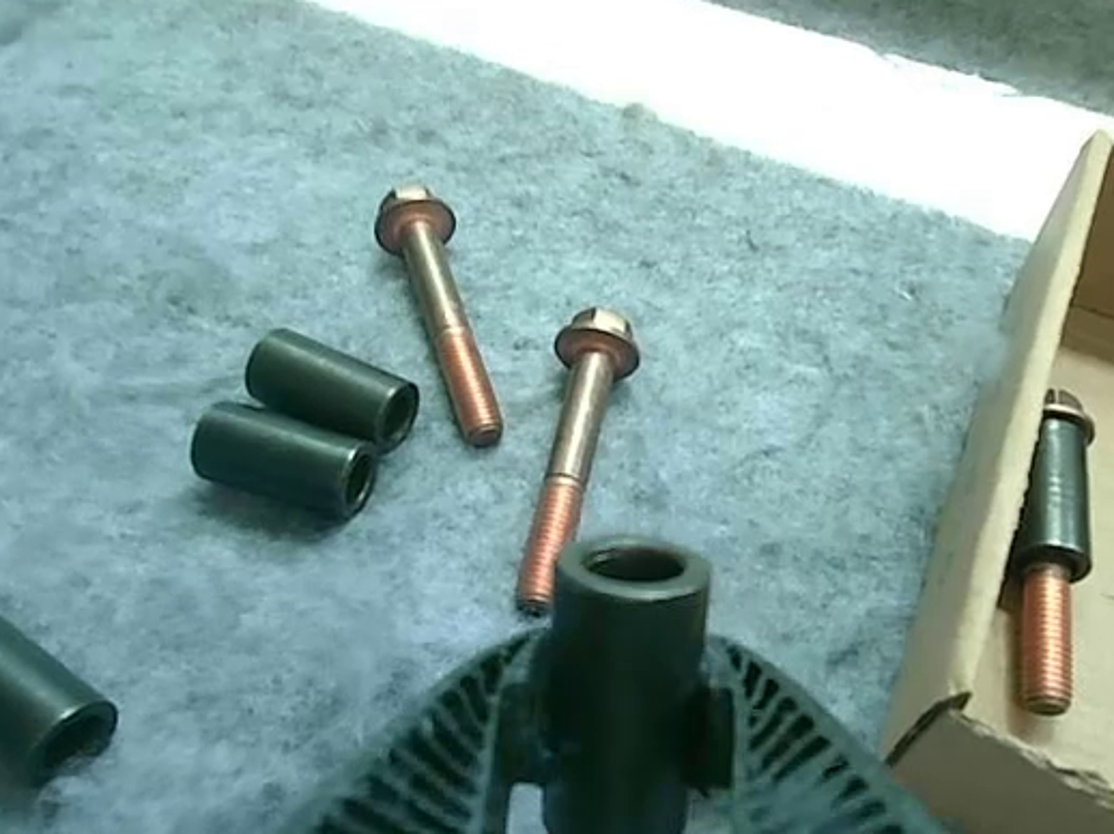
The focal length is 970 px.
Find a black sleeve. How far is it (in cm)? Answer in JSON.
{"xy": [633, 602], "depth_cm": 11.1}
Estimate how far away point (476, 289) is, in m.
0.252
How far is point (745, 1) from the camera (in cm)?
34.0
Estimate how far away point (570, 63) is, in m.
0.310
